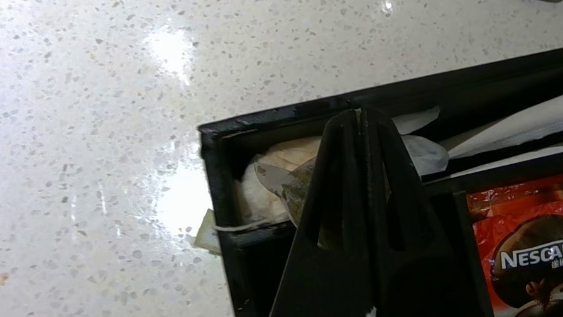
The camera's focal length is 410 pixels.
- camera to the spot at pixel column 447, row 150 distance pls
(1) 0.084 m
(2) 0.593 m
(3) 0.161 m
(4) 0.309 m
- (3)
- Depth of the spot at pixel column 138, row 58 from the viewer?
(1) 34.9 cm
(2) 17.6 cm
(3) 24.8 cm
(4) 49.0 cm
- (3)
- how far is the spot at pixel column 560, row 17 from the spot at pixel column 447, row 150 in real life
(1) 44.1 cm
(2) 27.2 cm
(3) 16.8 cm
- (3)
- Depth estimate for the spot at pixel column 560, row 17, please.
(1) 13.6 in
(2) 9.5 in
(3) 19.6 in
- (2)
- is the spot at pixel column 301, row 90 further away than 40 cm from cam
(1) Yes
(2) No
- (2)
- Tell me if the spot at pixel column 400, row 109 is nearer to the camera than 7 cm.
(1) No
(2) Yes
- (1)
